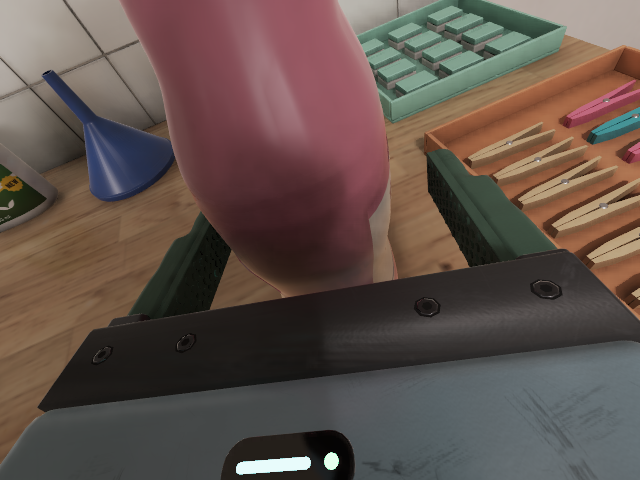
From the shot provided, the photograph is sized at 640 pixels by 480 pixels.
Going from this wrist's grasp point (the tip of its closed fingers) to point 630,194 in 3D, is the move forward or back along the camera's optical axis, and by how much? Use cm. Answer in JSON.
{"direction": "forward", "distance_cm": 6.4}

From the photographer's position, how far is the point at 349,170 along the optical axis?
0.072 m

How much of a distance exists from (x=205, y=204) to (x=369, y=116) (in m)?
0.046

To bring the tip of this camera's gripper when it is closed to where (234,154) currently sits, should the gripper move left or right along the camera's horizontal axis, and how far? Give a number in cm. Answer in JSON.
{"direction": "left", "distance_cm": 2.1}

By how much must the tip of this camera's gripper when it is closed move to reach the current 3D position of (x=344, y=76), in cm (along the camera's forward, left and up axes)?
(-8.2, -0.3, 1.4)

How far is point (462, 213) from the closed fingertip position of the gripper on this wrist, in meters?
0.067

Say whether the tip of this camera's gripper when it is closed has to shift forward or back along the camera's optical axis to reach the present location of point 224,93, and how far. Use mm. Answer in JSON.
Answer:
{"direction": "back", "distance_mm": 88}

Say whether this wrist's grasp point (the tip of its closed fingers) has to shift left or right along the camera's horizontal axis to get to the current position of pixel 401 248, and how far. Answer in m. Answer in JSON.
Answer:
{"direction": "right", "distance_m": 0.060}

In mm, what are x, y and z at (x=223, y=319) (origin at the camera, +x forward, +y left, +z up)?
(69, 22, -18)

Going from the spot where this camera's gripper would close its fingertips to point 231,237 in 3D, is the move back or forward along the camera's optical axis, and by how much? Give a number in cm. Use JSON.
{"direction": "back", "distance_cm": 6.8}

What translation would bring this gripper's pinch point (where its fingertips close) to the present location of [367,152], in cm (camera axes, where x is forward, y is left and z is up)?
(-7.6, -0.9, -0.1)

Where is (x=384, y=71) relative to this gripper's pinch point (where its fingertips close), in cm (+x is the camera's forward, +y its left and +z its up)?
(20.9, -7.3, 17.3)

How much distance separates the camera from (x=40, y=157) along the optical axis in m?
0.442

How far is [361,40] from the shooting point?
429mm

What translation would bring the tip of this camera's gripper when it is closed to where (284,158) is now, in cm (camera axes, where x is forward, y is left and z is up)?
(-8.4, 1.0, -0.5)

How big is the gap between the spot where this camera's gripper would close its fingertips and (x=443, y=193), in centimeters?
5.5

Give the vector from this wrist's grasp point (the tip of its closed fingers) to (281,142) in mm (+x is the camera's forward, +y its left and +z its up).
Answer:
(-85, 10, -2)

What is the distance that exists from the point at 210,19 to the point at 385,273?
108 millimetres

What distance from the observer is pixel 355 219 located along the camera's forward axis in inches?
3.24

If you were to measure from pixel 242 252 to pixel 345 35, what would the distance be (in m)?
0.062
